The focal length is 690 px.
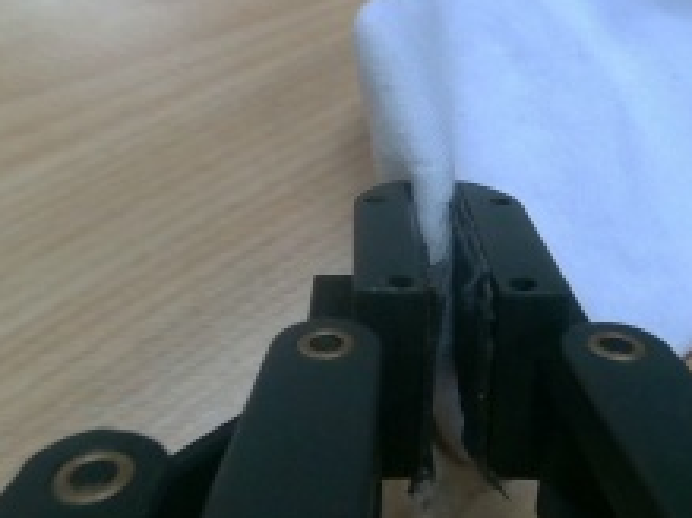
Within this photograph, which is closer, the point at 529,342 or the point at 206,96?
the point at 529,342

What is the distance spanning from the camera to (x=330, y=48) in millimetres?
141

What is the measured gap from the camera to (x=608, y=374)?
6.7 cm

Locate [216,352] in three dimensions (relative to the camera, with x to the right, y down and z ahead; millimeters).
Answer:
(-20, 15, 110)

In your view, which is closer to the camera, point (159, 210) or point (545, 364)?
point (545, 364)

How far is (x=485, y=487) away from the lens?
9.7 centimetres

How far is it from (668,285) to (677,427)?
4.9 centimetres

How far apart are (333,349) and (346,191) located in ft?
0.180

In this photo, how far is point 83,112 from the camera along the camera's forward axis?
0.133 m

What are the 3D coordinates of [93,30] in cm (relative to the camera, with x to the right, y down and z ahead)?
(-5.2, -4.7, 14.3)

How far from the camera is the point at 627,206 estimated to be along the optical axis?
11.0cm

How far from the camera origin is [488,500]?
99mm

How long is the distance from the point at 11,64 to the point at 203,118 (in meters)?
0.041

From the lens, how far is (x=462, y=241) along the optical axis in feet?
0.311

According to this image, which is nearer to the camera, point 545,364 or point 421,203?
point 545,364

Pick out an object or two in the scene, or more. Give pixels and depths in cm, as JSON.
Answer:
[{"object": "sock", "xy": [665, 118], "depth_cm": 11.9}]

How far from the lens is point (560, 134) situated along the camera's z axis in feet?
0.377

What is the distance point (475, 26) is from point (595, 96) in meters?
0.025
